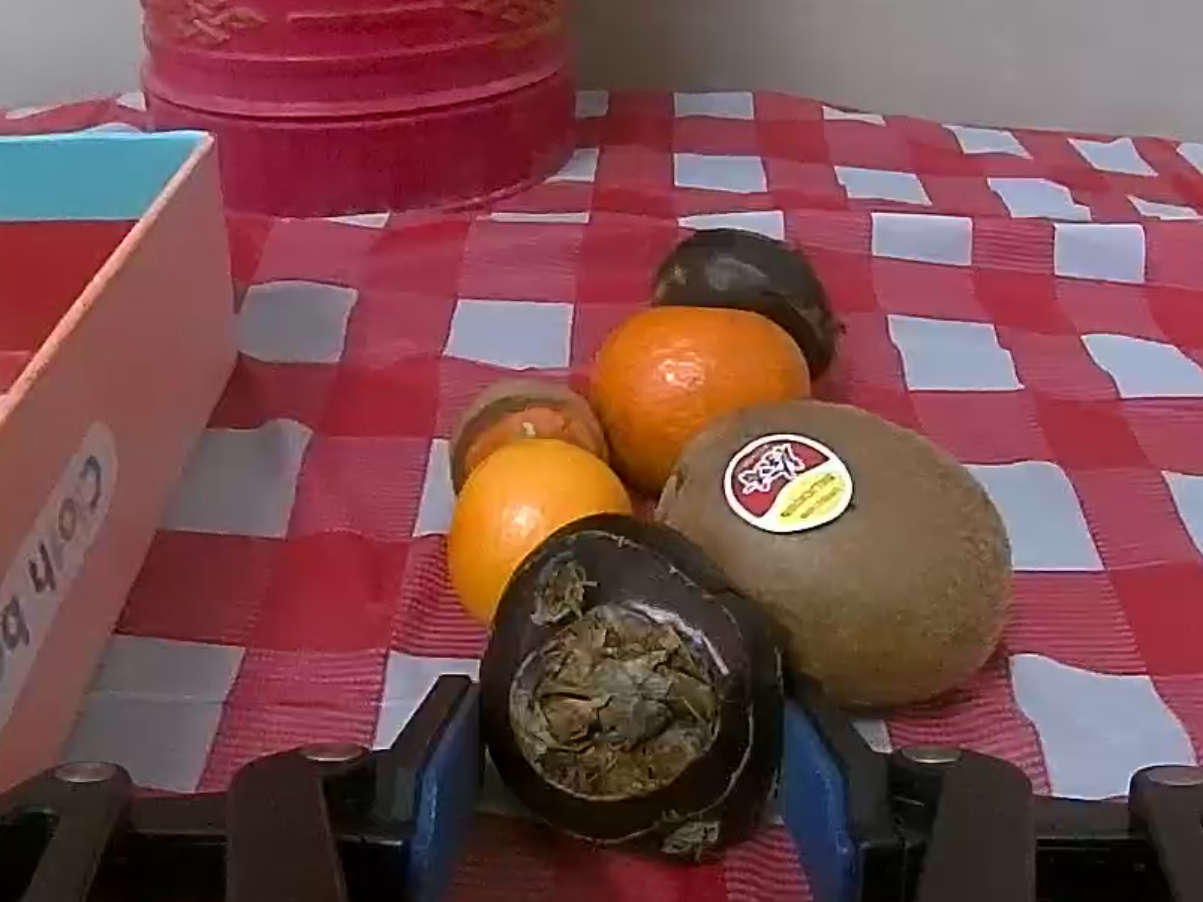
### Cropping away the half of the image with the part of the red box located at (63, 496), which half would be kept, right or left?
right

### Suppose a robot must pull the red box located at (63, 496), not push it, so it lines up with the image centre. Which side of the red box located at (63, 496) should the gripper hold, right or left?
right

